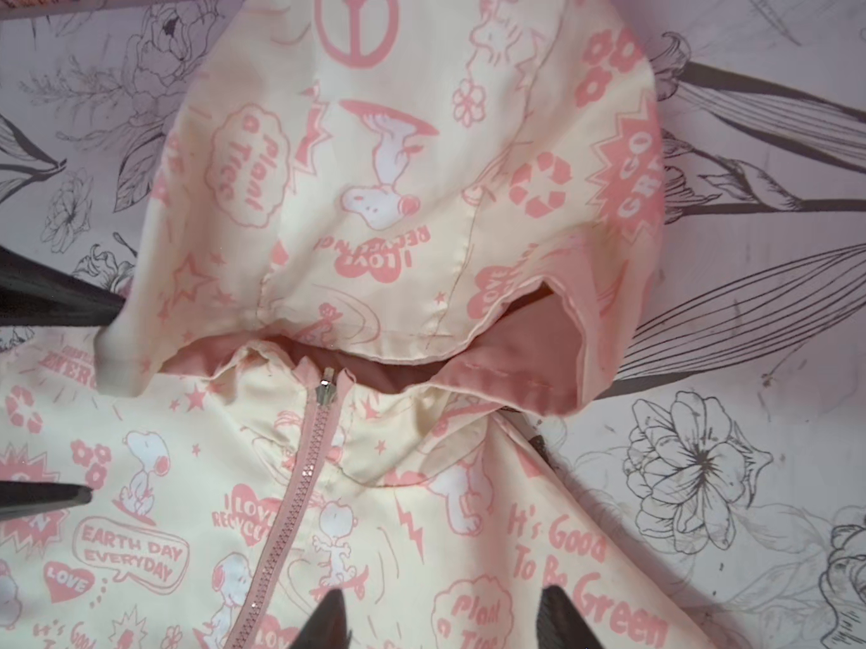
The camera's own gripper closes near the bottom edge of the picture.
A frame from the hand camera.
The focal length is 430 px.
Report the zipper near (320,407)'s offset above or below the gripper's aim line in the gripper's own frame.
Down: 1.1 inches.
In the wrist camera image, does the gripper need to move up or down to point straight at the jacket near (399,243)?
Up.
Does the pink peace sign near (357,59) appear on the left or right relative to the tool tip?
Left.
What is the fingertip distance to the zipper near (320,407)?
6.0 inches.
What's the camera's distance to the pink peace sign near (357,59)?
6.5 inches.
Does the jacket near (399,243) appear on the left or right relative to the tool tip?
Left.
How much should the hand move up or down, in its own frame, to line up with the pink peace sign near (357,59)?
Up: 4.5 inches.
